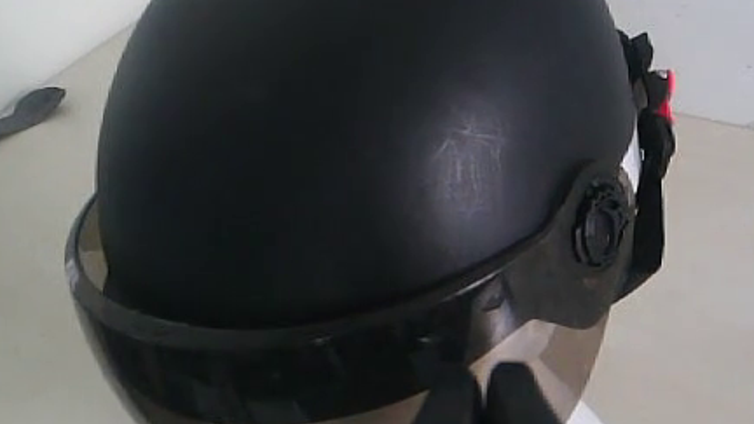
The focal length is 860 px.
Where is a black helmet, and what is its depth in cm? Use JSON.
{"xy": [376, 184], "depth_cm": 26.8}
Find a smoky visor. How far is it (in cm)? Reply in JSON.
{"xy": [283, 419], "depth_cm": 28.6}
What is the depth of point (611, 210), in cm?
31.5
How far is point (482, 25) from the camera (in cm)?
28.7
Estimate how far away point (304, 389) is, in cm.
27.7
